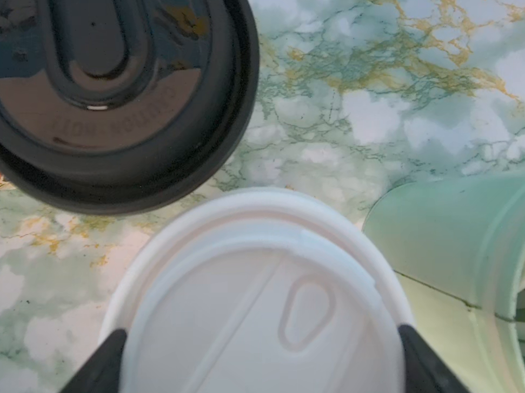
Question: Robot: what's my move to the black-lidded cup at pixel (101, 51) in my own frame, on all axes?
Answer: Left by 40 mm; up by 65 mm; forward by 34 mm

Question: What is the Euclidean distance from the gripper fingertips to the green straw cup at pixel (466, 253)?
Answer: Approx. 108 mm

